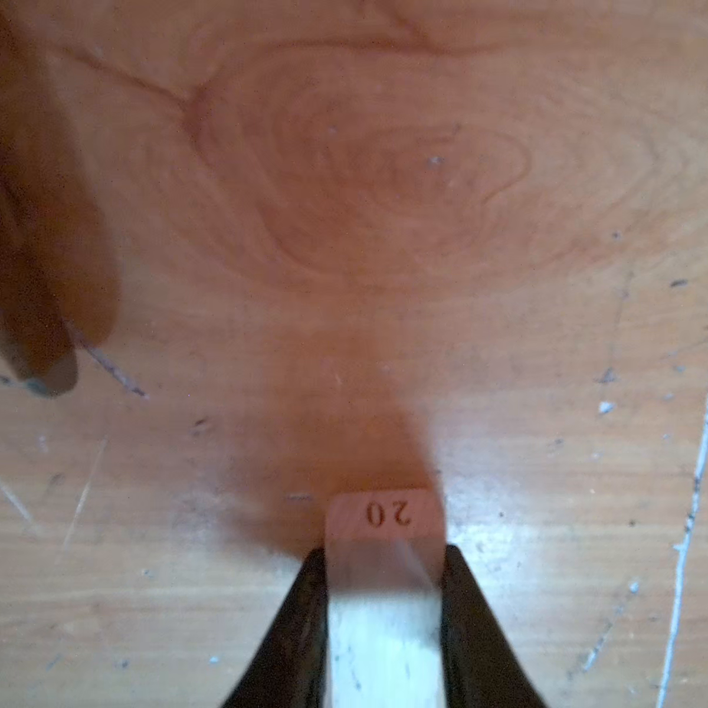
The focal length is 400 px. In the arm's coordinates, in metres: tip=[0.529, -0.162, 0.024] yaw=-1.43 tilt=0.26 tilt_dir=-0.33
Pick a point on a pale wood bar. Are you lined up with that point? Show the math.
Pale wood bar: at (383, 515)
Going straight down, the gripper lands at: (383, 566)
Gap right in the image ≈ -0.001 m
Gap up in the image ≈ 0.017 m
Image right, in the arm's axes = (cos(yaw), sin(yaw)) = (cos(-1.43), sin(-1.43)) = (0.140, -0.990)
Image up, in the arm's axes = (-sin(yaw), cos(yaw)) = (0.990, 0.140)
Move = gap right × image right + gap up × image up = -0.001 × (0.140, -0.990) + 0.017 × (0.990, 0.140) = (0.017, 0.003) m
Goal = tip + move = (0.529, -0.162) + (0.017, 0.003) = (0.546, -0.159) m
Distance to move = √(0.017² + 0.003²) = 0.017 m
Lined up (within 0.02 m)? 0.017 < 0.02, so yes
